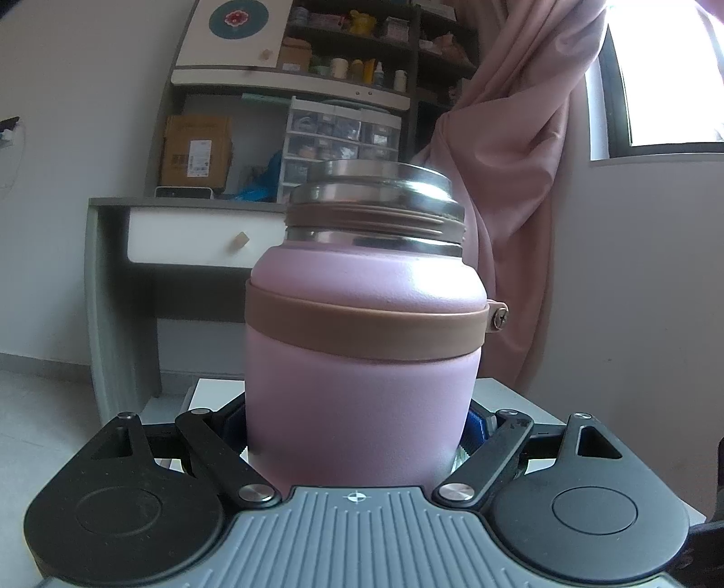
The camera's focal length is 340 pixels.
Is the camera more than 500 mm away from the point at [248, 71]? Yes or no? Yes.
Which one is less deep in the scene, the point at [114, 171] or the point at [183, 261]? The point at [183, 261].
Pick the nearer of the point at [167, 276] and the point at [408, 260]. The point at [408, 260].
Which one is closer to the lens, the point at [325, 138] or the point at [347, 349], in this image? The point at [347, 349].
